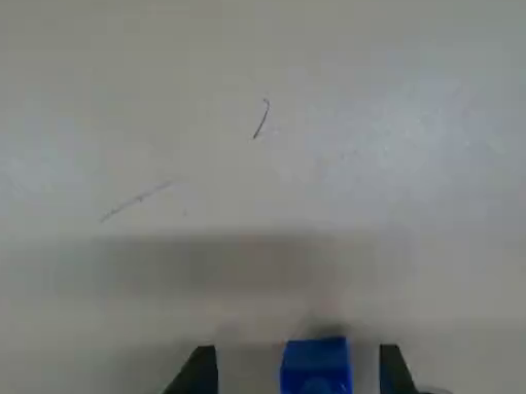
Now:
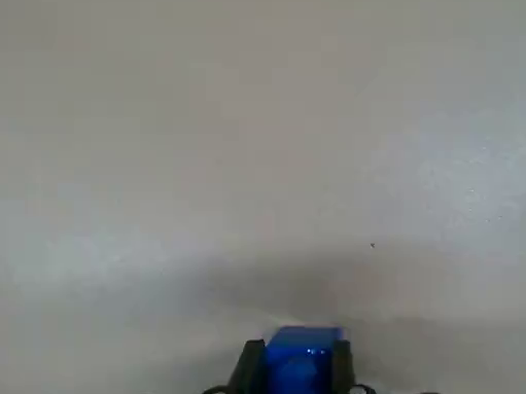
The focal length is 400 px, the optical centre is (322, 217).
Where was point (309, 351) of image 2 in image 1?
moved
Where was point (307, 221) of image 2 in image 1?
out of view
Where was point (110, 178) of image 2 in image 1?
out of view
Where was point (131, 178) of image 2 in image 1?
out of view
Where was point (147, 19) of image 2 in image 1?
out of view
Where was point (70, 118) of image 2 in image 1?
out of view
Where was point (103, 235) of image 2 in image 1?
out of view
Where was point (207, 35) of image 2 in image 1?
out of view
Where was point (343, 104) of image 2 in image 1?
out of view
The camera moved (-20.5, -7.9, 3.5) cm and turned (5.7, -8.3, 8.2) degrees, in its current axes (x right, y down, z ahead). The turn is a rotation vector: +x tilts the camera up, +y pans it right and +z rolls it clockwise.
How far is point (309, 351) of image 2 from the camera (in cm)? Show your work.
Same point in image 1: it moved, so can't triangulate
Estimated depth: about 15.2 cm
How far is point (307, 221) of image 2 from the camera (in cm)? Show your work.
Same point in image 1: out of view, so can't triangulate
Estimated depth: about 19.8 cm
